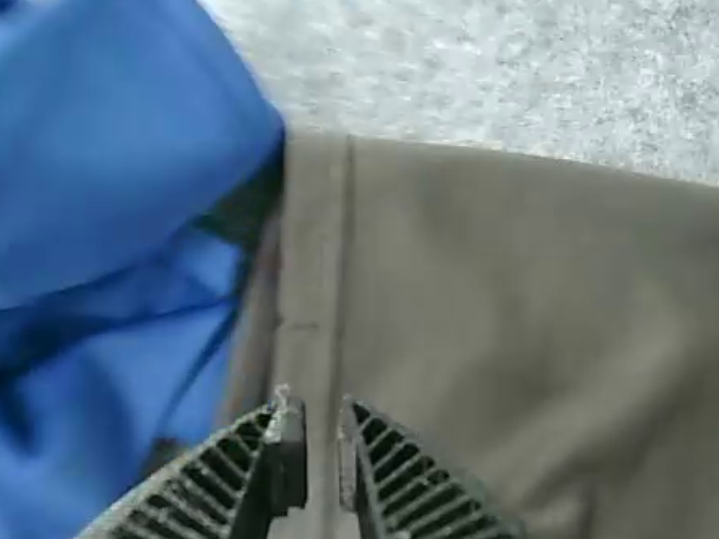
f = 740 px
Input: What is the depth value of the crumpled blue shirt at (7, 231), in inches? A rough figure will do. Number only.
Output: 6
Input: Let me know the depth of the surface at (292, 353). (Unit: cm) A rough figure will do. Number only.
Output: 21
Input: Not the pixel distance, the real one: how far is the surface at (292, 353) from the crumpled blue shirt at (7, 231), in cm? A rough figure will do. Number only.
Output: 9
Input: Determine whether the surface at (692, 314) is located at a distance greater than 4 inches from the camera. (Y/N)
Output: Y
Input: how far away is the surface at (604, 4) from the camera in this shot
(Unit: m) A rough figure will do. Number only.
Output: 0.24
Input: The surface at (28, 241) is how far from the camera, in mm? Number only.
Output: 149
